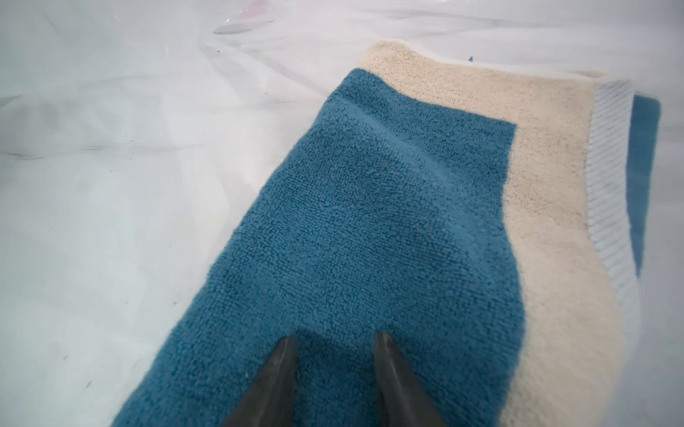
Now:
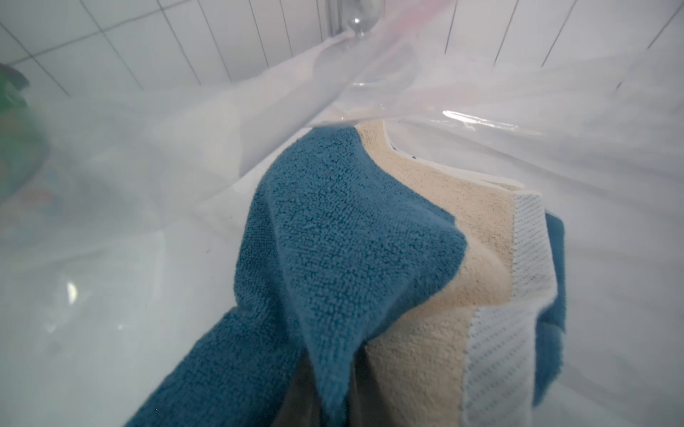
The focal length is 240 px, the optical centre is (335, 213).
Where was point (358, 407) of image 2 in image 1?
on the gripper
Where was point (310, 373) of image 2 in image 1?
on the gripper
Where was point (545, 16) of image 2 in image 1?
out of view
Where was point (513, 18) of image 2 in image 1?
out of view
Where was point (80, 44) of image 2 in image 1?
out of view
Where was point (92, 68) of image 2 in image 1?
out of view
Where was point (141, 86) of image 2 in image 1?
out of view
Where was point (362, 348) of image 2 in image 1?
moved
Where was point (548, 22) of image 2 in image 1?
out of view
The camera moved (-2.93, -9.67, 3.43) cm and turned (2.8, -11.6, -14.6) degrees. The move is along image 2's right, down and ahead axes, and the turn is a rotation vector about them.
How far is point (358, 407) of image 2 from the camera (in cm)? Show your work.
In image 1: it moves with the camera, so can't triangulate
Depth ≈ 6.1 cm
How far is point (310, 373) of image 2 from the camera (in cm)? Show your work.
In image 1: it moves with the camera, so can't triangulate
Depth ≈ 7.2 cm
